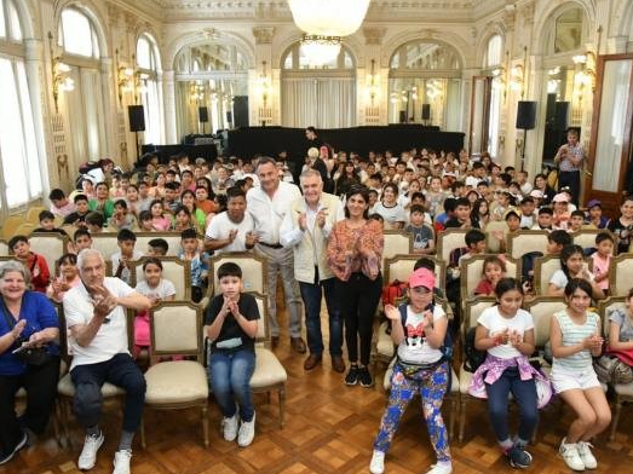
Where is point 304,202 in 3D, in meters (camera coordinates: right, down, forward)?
(-0.10, -0.28, 4.49)

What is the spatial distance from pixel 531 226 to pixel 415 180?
2.41 m

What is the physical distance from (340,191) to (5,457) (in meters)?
6.47

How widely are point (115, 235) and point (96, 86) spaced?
8076 mm

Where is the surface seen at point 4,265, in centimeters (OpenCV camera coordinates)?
(-195, 18, 350)

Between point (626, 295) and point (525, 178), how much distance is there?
465 cm

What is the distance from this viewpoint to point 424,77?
17.4m

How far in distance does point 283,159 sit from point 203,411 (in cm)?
965

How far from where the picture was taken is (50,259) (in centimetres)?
542

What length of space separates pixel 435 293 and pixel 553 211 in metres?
2.95

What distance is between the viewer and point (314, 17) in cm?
771

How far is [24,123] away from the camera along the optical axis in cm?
948

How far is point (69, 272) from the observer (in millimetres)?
4257

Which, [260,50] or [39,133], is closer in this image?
[39,133]

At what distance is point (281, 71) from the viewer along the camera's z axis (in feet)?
56.6

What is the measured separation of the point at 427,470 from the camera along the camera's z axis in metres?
3.39

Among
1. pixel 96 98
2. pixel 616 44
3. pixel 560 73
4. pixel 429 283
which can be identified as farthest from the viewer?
pixel 560 73

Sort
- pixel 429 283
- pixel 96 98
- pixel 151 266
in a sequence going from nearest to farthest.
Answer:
pixel 429 283 → pixel 151 266 → pixel 96 98

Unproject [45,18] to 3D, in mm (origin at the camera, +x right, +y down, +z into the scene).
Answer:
(-4604, -3709, 9570)

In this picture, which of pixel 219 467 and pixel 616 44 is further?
pixel 616 44

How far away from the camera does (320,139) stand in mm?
14691

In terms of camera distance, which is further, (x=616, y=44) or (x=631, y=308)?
(x=616, y=44)

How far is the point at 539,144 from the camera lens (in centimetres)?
1246
